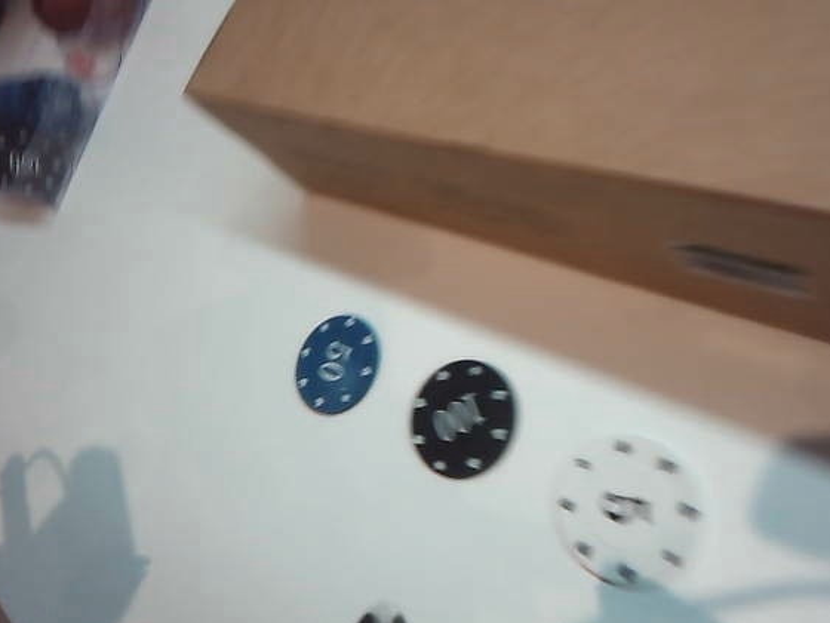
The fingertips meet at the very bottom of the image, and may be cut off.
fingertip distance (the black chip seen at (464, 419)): 123 mm.
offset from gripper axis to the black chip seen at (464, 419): Right by 13 mm, then down by 50 mm.
